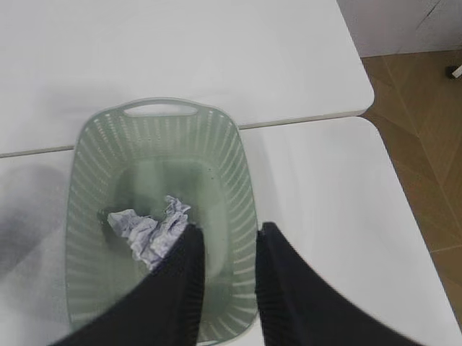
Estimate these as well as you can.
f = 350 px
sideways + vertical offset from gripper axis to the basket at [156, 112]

6.7 centimetres left, 2.8 centimetres down.

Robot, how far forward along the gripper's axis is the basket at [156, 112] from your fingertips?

23.8 centimetres.

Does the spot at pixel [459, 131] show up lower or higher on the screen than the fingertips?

Higher.

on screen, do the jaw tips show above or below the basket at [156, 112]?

Below.

